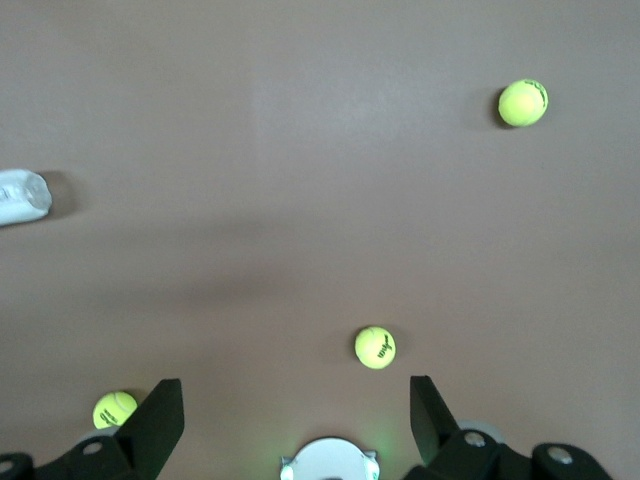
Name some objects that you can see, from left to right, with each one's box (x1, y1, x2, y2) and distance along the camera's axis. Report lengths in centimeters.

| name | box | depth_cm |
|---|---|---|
| white bottle | [0, 169, 52, 226] | 55.3 |
| yellow tennis ball | [93, 391, 137, 429] | 64.1 |
| yellow tennis ball | [355, 326, 396, 369] | 64.2 |
| yellow tennis ball | [498, 79, 549, 127] | 55.8 |

